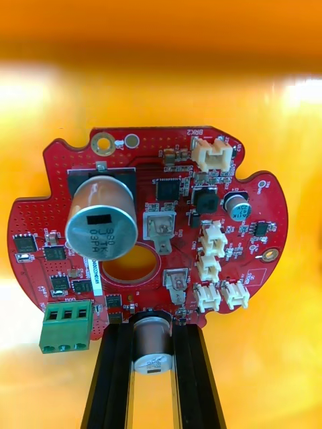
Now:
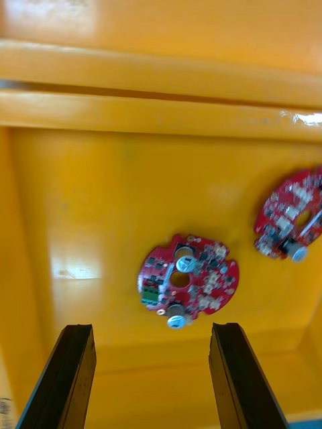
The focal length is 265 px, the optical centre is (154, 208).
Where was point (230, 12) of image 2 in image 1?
out of view
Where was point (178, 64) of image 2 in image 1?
out of view
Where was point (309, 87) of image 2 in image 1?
out of view
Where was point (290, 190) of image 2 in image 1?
out of view
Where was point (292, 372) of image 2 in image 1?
out of view
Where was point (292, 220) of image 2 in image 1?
out of view
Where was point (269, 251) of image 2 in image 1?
out of view
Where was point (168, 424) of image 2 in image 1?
out of view
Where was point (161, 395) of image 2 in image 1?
out of view
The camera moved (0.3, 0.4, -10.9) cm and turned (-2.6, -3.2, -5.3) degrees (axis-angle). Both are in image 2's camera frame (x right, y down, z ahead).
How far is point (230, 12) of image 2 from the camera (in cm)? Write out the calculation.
In image 1: out of view, so can't triangulate
Depth ≈ 16.3 cm
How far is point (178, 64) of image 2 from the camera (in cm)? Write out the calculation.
In image 1: out of view, so can't triangulate
Depth ≈ 11.5 cm
